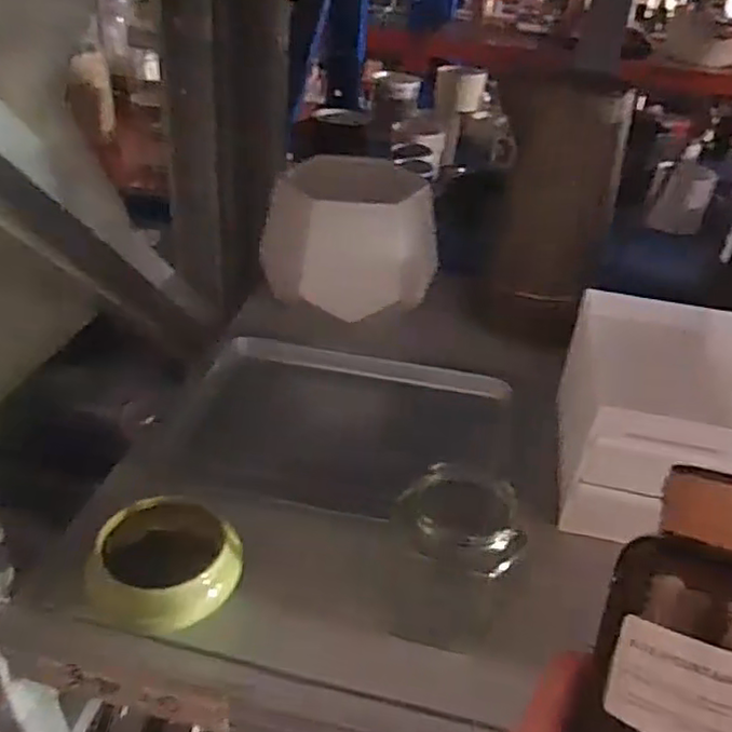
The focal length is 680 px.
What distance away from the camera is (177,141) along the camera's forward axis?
835 millimetres

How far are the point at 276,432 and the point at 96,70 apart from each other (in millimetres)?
739

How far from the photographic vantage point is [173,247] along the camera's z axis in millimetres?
910

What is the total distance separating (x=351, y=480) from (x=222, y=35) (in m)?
0.507

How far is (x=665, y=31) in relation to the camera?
221.9 centimetres

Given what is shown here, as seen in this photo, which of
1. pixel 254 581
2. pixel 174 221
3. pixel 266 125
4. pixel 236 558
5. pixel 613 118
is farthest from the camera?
pixel 174 221

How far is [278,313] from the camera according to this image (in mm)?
742

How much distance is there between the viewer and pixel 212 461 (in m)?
0.597

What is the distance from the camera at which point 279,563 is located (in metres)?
0.522

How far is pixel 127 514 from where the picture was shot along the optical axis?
0.456 metres

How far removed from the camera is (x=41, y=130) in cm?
74.4

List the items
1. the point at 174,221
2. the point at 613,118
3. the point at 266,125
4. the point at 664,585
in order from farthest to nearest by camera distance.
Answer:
the point at 174,221 → the point at 266,125 → the point at 613,118 → the point at 664,585

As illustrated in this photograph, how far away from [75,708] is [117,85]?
3.116 feet

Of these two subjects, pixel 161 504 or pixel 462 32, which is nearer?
pixel 161 504

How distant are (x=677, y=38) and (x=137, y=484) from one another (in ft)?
7.610

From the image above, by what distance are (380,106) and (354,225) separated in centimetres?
59.3

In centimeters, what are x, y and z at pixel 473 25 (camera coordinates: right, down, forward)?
(35.0, -110.9, 221.7)

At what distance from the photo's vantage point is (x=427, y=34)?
7.164ft

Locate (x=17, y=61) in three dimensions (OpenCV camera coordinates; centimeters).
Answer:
(-35.7, -31.2, 69.8)

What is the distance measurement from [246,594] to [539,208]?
1.516 feet

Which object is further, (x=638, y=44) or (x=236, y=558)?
(x=638, y=44)

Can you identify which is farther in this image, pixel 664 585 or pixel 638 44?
pixel 638 44

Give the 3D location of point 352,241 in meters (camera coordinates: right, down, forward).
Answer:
(-0.013, -0.124, 0.676)
